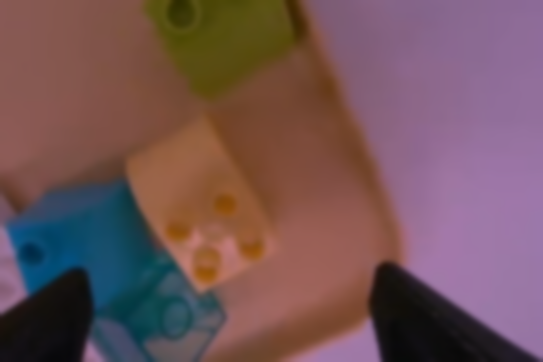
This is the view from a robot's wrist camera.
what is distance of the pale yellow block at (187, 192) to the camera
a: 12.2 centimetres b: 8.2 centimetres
a: 12.2 centimetres
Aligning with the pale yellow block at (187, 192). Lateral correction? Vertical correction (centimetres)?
Left: 1.4 centimetres, up: 0.6 centimetres
